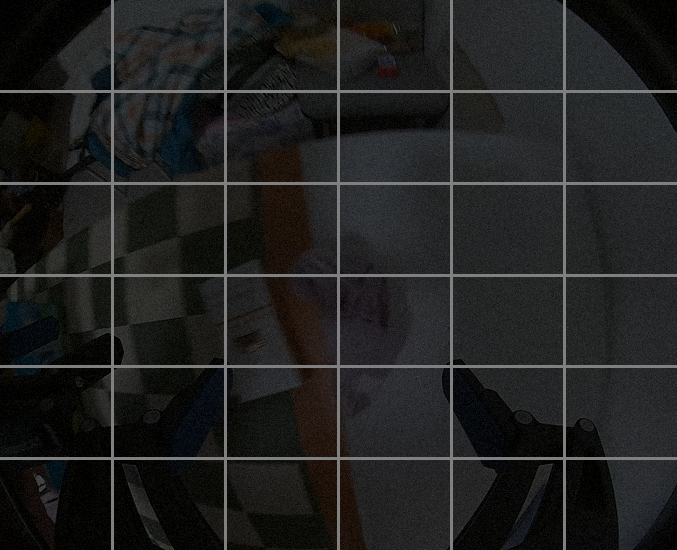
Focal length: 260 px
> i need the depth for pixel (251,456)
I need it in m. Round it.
Approximately 0.20 m
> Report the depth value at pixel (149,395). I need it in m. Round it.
Approximately 0.20 m
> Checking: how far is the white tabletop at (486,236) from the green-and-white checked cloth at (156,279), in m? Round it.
Approximately 0.31 m
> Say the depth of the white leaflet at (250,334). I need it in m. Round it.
Approximately 0.19 m
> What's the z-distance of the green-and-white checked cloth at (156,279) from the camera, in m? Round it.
Approximately 0.21 m
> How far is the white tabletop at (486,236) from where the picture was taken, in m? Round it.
Approximately 0.20 m
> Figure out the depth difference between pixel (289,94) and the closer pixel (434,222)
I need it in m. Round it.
Approximately 0.35 m
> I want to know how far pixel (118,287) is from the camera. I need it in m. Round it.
Approximately 0.21 m
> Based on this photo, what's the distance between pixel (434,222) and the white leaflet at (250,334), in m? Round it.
Approximately 0.17 m
